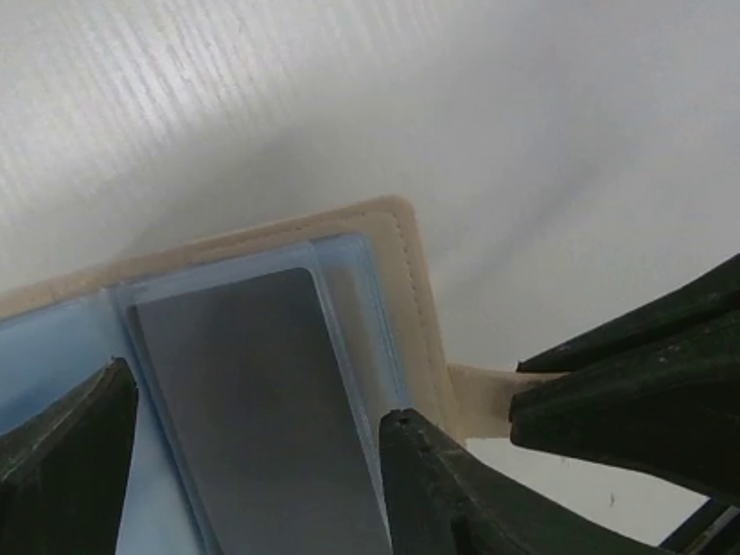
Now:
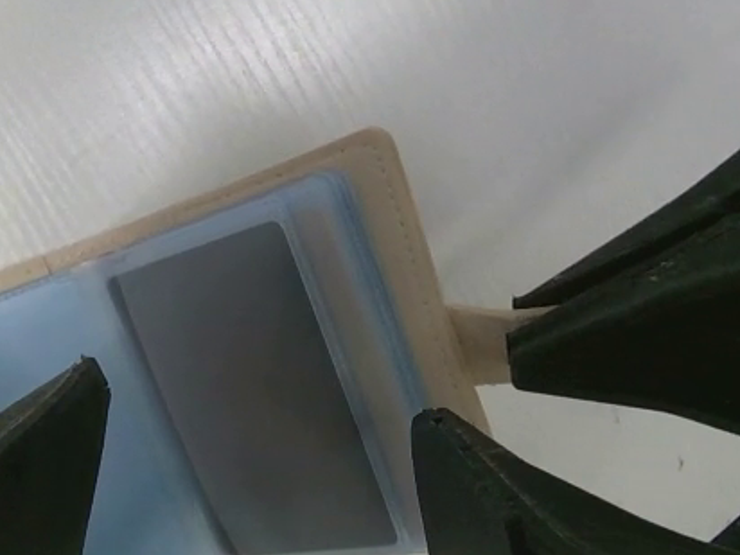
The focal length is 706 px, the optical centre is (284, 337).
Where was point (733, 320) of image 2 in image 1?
[734, 399]
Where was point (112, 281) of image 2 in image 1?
[131, 310]
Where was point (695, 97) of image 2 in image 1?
[646, 174]
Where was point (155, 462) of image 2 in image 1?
[158, 487]
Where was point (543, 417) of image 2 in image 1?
[502, 454]
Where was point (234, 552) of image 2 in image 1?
out of view
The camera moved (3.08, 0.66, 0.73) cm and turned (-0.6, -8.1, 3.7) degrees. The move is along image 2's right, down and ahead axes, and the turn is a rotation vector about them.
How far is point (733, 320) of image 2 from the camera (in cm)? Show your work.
Match in image 1: (734, 399)
Lens distortion: small
Without the rotation = (734, 399) rotated by (0.6, 8.1, -3.7) degrees = (892, 362)
Shift in x = 892 − 733 = 159 px
Pixels from centre = 892 − 284 = 608 px
Depth = (focal length × move right − pixels from centre × move ahead) ÷ shift = (706 × 3.08 − 608 × 0.73) ÷ 159 = (2174.48 − 443.84) ÷ 159 = 1730.64 ÷ 159 = 10.9 cm
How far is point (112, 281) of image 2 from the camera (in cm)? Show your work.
Match in image 1: (131, 310)
Lens distortion: small
Without the rotation = (131, 310) rotated by (0.6, 8.1, -3.7) degrees = (231, 310)
Shift in x = 231 − 112 = 119 px
Pixels from centre = 231 − 284 = -53 px
Depth = (focal length × move right − pixels from centre × move ahead) ÷ shift = (706 × 3.08 − (-53) × 0.73) ÷ 119 = (2174.48 − (-38.69)) ÷ 119 = 2213.17 ÷ 119 = 18.6 cm
